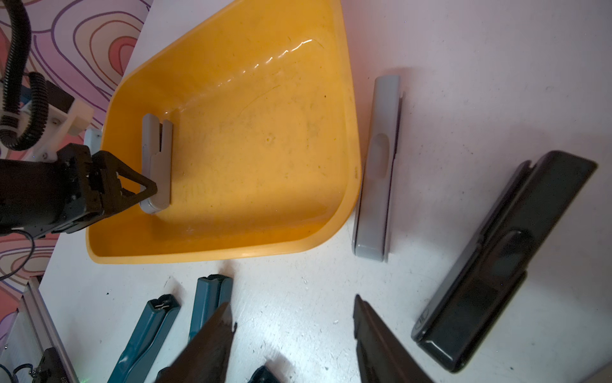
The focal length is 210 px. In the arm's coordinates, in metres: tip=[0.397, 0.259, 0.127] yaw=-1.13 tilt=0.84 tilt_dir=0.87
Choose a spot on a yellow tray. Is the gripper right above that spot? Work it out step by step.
Yellow tray: pixel (331, 115)
Where the gripper would land: (351, 286)
Gap right in the image ~ -0.009 m
Gap up in the image ~ 0.161 m
Image right, in the arm's axes = (cos(yaw), sin(yaw)) = (cos(-1.13), sin(-1.13)) = (0.427, -0.904)
Image up, in the arm's axes = (-sin(yaw), cos(yaw)) = (0.904, 0.427)
Move = gap right * image right + gap up * image up = -0.009 * (0.427, -0.904) + 0.161 * (0.904, 0.427) = (0.142, 0.077) m
Target = tip + move = (0.397, 0.259) + (0.142, 0.077) = (0.539, 0.336) m
Length of the move = sqrt(0.142**2 + 0.077**2) = 0.162 m
Lined up (within 0.02 m)? 0.162 >= 0.02, so no
